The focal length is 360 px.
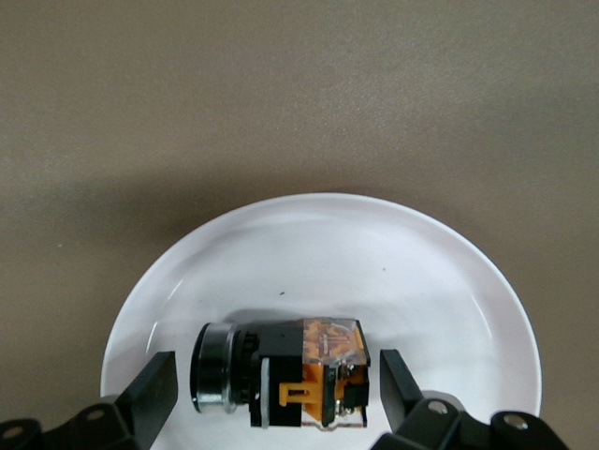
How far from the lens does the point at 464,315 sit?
15.9 cm

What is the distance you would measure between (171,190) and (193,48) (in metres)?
0.06

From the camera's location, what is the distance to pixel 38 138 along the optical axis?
0.15 meters

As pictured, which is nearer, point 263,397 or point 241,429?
point 263,397

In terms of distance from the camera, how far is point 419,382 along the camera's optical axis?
168mm

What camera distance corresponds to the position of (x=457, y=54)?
5.66 inches

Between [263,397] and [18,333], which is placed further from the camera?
[18,333]

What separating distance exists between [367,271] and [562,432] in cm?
13.2

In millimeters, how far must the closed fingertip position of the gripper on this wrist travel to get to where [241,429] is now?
42

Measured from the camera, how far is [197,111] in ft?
0.48

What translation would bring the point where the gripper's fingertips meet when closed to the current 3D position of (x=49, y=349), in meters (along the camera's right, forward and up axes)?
(-0.107, 0.004, 0.002)

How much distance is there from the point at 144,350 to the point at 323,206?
100 millimetres

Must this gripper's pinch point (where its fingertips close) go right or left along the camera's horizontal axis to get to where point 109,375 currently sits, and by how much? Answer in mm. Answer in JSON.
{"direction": "left", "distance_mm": 69}

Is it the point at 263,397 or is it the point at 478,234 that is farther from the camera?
the point at 478,234

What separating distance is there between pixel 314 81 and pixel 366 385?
0.12 m

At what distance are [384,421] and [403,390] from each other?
0.225ft

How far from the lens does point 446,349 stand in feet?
0.54

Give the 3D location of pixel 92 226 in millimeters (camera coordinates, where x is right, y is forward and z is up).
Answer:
(-91, 157, 0)

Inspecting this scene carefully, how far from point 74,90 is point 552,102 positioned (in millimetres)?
196

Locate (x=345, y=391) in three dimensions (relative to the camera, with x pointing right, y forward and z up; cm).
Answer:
(1.6, 13.1, -6.0)

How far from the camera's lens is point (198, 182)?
0.503ft

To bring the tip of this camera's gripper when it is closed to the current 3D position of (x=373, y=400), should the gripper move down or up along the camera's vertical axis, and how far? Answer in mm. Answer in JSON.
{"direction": "down", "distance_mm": 23}

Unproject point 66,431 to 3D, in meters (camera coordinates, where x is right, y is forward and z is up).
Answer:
(-0.066, 0.100, -0.057)

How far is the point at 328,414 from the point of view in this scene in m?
0.13

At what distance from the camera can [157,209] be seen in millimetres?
155
